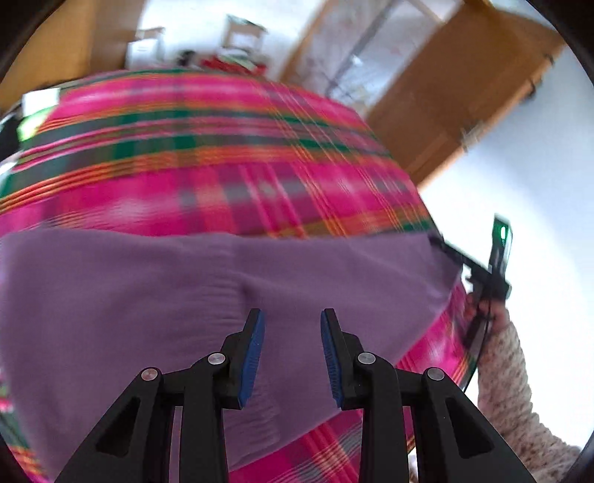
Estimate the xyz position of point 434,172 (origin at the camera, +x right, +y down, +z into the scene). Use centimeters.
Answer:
(69.4, -41.2, 94.3)

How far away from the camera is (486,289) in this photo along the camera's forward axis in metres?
0.242

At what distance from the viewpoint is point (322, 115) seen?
0.446 metres

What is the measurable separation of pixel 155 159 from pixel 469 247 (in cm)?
140.0

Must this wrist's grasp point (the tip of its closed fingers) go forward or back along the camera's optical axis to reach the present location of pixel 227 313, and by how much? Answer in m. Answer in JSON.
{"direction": "forward", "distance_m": 0.033}

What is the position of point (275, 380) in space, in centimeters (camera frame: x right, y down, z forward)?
(-1.6, 9.6, 15.7)

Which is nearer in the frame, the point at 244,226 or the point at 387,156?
the point at 244,226

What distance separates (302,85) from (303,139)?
1498mm

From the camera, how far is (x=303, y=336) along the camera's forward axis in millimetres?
183

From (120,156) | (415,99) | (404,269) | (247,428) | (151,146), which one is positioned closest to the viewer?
(247,428)

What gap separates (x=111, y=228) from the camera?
15.7 centimetres

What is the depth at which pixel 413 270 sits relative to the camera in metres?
0.294

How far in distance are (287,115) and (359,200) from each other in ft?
0.723

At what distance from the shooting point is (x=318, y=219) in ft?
0.891

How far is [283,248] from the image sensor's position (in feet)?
0.699

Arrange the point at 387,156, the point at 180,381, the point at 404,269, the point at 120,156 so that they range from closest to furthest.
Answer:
the point at 180,381, the point at 120,156, the point at 404,269, the point at 387,156

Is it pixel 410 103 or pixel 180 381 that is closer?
pixel 180 381

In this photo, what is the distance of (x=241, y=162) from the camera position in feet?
0.865

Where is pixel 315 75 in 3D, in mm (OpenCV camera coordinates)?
(145, -1330, 1317)

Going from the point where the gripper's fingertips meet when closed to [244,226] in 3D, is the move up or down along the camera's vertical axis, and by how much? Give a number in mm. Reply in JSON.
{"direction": "up", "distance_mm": 63}

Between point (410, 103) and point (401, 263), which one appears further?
point (410, 103)

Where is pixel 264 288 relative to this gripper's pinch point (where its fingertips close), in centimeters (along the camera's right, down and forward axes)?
(-2.6, -0.7, 5.6)

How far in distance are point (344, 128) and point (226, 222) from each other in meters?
0.397

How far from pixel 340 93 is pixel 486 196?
1320 mm

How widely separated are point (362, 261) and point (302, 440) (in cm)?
19.4

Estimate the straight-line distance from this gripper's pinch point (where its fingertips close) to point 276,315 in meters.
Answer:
0.056

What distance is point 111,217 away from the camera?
0.162 meters
